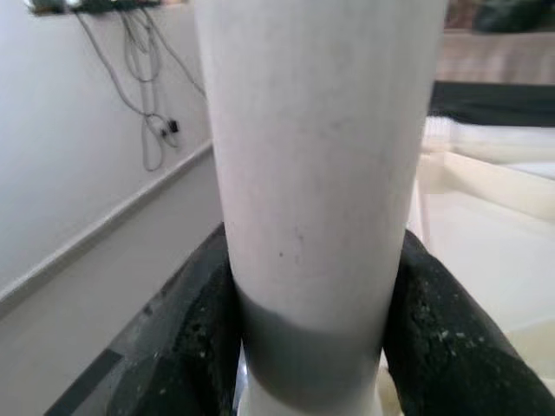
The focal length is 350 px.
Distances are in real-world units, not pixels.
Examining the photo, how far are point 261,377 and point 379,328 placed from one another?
29mm

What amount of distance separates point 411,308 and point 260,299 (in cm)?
2.8

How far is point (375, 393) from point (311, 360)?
1.31 inches

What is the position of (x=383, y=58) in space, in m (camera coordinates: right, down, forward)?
(0.015, -0.020, 0.050)

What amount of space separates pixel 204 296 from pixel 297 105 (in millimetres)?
37

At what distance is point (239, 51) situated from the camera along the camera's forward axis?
5.1 cm

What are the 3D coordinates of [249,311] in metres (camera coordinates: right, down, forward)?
(-0.005, 0.021, 0.070)

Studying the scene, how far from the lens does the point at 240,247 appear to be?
0.063 m

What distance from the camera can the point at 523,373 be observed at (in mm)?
55

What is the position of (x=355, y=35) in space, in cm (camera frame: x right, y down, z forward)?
(1.1, -2.3, 4.8)

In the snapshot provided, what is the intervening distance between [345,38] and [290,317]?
4.6 cm

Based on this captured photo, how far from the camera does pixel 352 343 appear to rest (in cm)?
6.9

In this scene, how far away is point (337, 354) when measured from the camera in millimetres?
69

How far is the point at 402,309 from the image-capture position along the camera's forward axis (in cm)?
6.9

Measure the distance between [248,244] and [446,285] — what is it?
0.037 m

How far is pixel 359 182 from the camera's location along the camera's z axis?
0.054 m

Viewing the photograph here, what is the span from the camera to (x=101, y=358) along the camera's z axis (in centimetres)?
19.3

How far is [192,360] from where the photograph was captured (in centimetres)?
5.7
